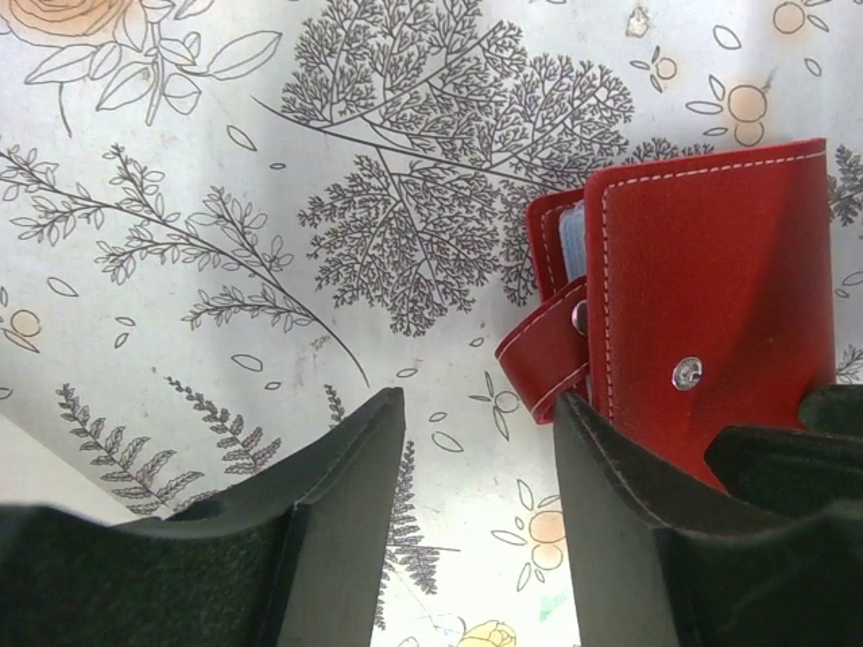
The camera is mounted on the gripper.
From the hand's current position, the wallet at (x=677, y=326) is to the right.
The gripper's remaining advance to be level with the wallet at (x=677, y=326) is 0.007 metres.
